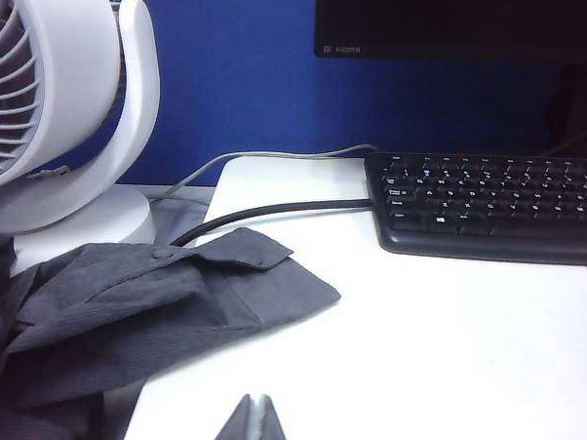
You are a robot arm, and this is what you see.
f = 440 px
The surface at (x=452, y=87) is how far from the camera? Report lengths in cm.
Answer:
approximately 52.9 cm
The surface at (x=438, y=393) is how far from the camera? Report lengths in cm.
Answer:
approximately 23.1 cm
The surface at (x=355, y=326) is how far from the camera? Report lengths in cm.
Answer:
approximately 27.5 cm
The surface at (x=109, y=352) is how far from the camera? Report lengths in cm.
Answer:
approximately 22.0 cm
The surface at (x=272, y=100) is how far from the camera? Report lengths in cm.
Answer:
approximately 54.4 cm
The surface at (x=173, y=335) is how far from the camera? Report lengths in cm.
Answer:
approximately 23.5 cm
